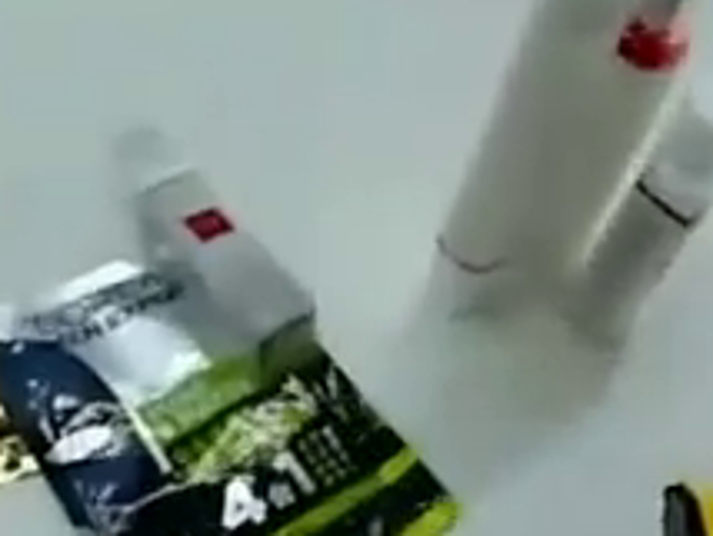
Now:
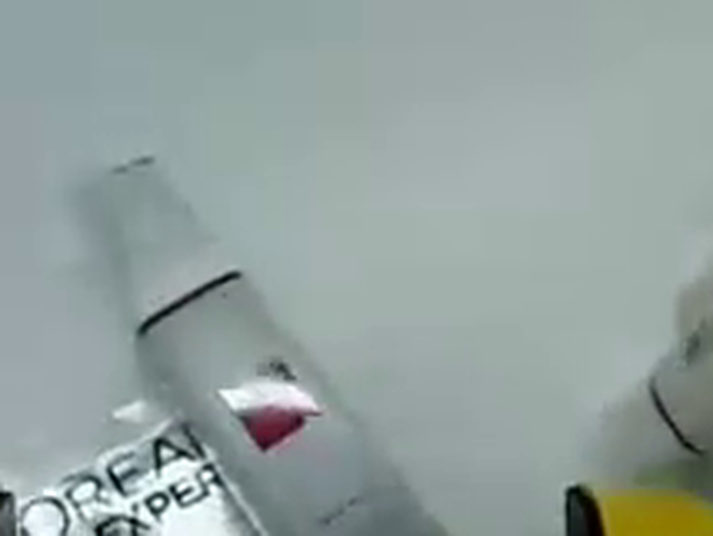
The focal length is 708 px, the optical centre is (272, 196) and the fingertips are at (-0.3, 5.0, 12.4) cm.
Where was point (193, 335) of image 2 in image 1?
[168, 199]
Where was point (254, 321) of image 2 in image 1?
[203, 193]
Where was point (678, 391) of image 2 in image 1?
[463, 231]
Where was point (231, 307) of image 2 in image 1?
[189, 187]
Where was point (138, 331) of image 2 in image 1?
[138, 203]
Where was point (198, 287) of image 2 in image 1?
[170, 178]
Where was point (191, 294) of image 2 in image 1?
[166, 181]
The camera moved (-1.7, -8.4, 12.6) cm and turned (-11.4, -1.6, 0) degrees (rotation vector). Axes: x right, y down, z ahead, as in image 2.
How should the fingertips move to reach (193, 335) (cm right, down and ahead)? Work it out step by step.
Same point in image 1: (168, 199)
Lens distortion: small
With the camera's turn undone = (168, 199) rotated by (11.4, 1.6, 0) degrees = (186, 57)
Parallax in y = 57 - 335 = -278 px
Pixels from centre = 57 - 196 = -139 px
Depth = (focal length * move down - pixels from centre * move ahead) / parallax = (708 * (-8.4) - (-139) * 12.6) / (-278) = (-5947.2 - (-1751.4)) / (-278) = -4195.8 / (-278) = 15.1 cm
Right of the camera = (x - centre x) * depth / focal length = (193 - 272) * 15.1 / 708 = -1.7 cm
Down from the camera = (y - centre y) * depth / focal length = (335 - 196) * 15.1 / 708 = 3.0 cm
From the fingertips = (right, down, depth) - fingertips = (-1.7, 3.0, 15.1) - (-0.3, 5.0, 12.4) = (-1.4, -2.0, 2.7) cm
Is that point where the fingertips would close? no
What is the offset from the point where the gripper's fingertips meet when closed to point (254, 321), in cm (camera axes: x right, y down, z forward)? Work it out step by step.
Same point in image 1: (203, 193)
Lens distortion: small
With the camera's turn undone = (203, 193) rotated by (11.4, 1.6, 0) degrees = (222, 50)
Parallax in y = 50 - 321 = -271 px
Pixels from centre = 50 - 196 = -146 px
Depth = (focal length * move down - pixels from centre * move ahead) / parallax = (708 * (-8.4) - (-146) * 12.6) / (-271) = (-5947.2 - (-1839.6)) / (-271) = -4107.6 / (-271) = 15.2 cm
Right of the camera = (x - centre x) * depth / focal length = (254 - 272) * 15.2 / 708 = -0.4 cm
Down from the camera = (y - centre y) * depth / focal length = (321 - 196) * 15.2 / 708 = 2.7 cm
From the fingertips = (right, down, depth) - fingertips = (-0.4, 2.7, 15.2) - (-0.3, 5.0, 12.4) = (-0.1, -2.3, 2.8) cm
Is that point where the fingertips would close? no
